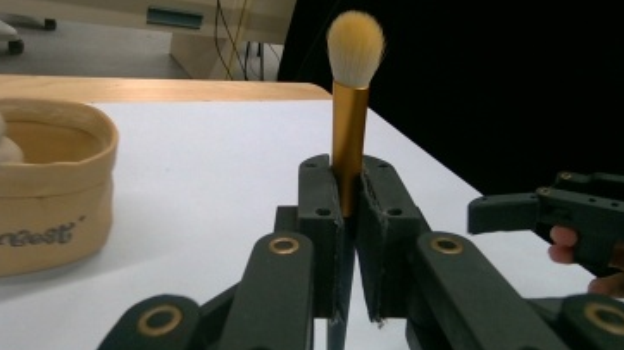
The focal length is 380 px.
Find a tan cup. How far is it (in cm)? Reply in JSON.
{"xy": [24, 212], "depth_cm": 18.2}
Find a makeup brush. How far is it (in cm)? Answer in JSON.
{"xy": [354, 31], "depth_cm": 8.1}
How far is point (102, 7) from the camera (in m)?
1.27
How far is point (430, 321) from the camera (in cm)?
7.1
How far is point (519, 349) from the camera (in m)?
0.05
